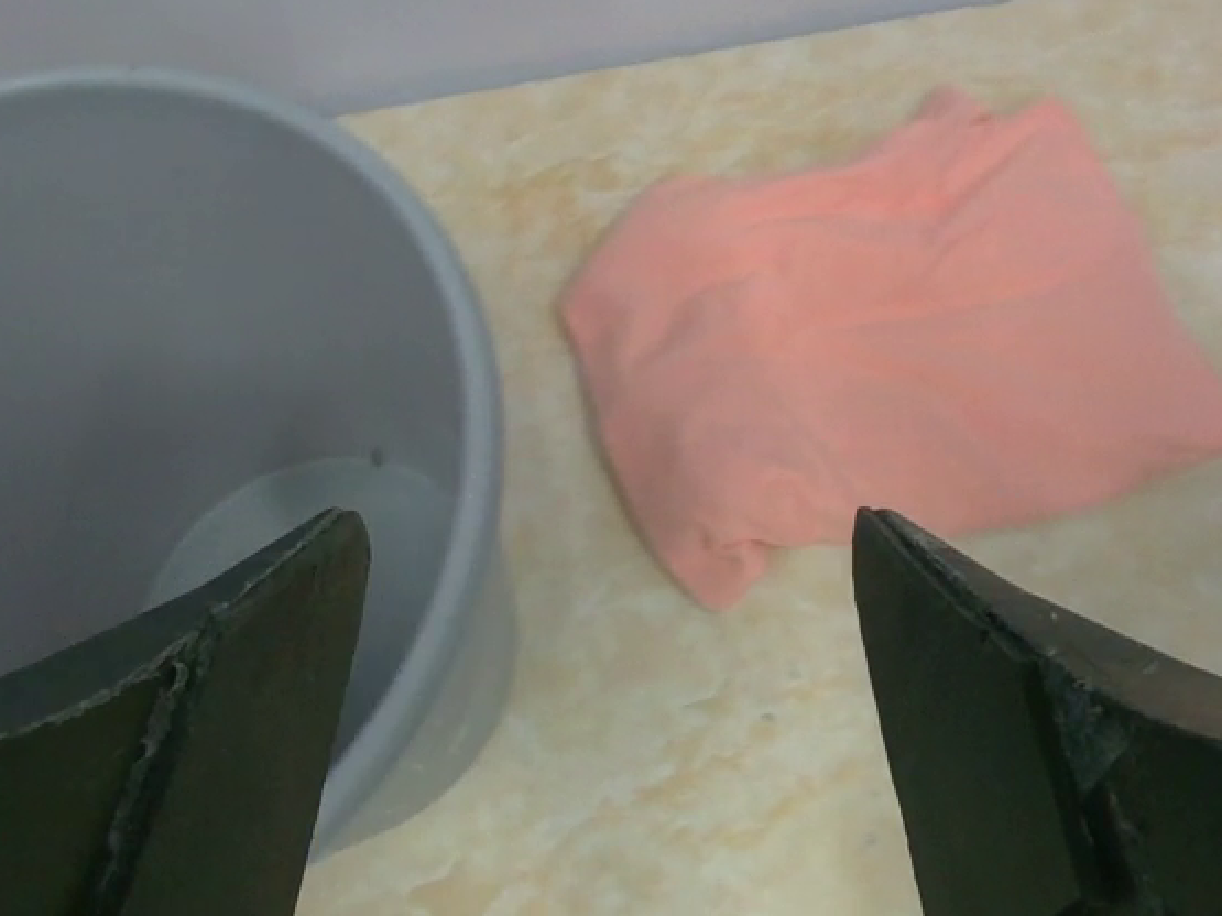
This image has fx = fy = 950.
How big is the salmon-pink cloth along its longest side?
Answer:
32.2 cm
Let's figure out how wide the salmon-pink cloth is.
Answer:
21.5 cm
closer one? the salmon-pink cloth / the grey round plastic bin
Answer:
the grey round plastic bin
